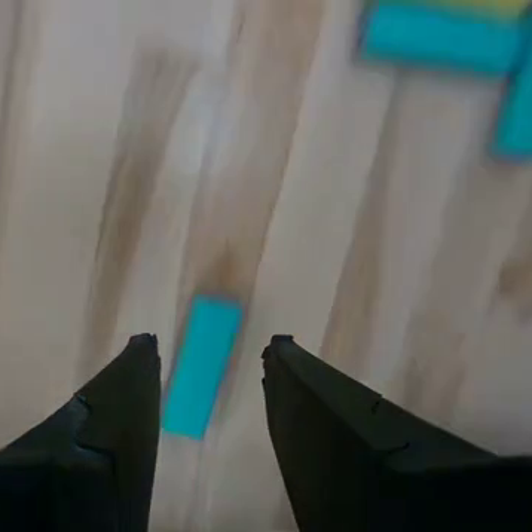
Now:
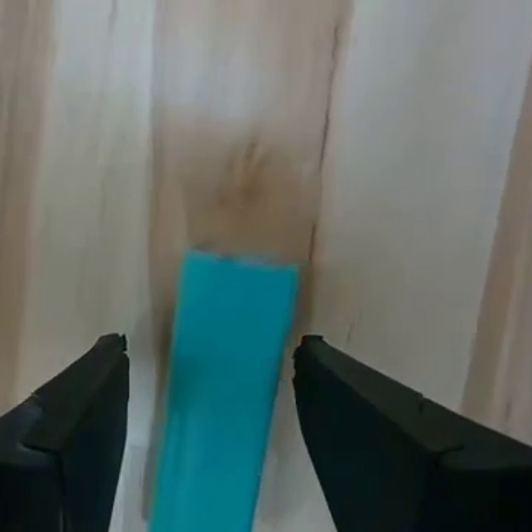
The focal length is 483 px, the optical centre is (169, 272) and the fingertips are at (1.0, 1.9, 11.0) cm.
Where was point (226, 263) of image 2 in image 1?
[210, 303]
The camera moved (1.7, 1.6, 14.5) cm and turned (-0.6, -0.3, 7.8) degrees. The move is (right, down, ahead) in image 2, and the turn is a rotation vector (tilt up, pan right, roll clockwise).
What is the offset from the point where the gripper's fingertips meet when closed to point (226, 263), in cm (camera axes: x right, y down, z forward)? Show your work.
In image 1: (210, 303)
Lens distortion: too large to triangulate
Depth ~ 9.8 cm
Right of the camera = (x - centre x) * depth / focal length = (226 - 169) * 9.8 / 483 = 1.2 cm
Down from the camera = (y - centre y) * depth / focal length = (263 - 272) * 9.8 / 483 = -0.2 cm
Offset = (right, down, depth) - fingertips = (1.2, -0.2, 9.8) - (1.0, 1.9, 11.0) = (0.2, -2.1, -1.2) cm
Is that point where the fingertips would close? no
